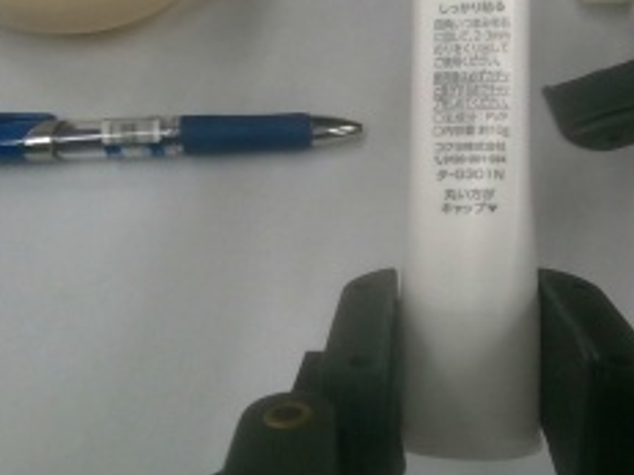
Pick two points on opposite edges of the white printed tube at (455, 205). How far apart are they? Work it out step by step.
Physical size ≈ 1.9 cm
Opposite edges: (410, 205), (531, 205)
Size in the image = 531 - 410 = 121 px
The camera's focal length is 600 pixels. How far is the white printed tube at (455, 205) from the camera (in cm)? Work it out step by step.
Depth = focal length · physical size / size in the image = 600 · 1.9 / 121 = 9.4 cm
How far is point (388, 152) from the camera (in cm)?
19.5
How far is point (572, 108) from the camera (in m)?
0.139
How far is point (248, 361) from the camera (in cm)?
17.5
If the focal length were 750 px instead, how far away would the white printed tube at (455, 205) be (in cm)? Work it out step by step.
Depth = focal length · physical size / size in the image = 750 · 1.9 / 121 = 11.8 cm
